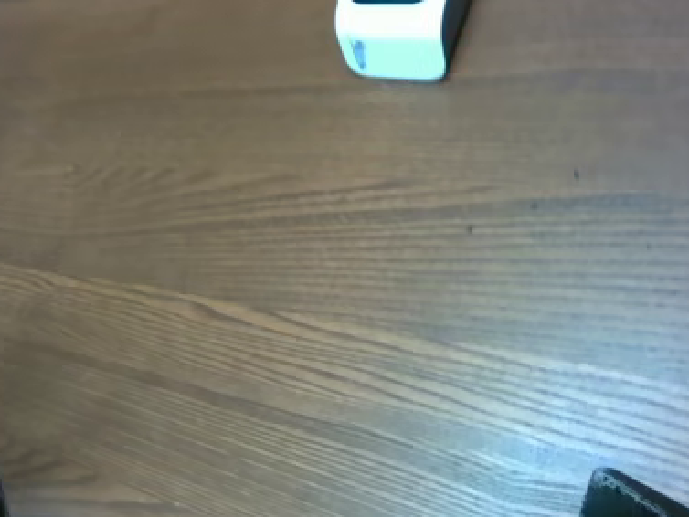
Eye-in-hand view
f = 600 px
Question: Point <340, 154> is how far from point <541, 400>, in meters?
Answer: 0.252m.

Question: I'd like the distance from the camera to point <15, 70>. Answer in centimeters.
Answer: 74.0cm.

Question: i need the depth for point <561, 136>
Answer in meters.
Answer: 0.444m.

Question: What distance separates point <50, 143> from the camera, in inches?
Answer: 25.8in.

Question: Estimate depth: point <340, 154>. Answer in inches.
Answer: 19.9in.

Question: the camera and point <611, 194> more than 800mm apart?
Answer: No.

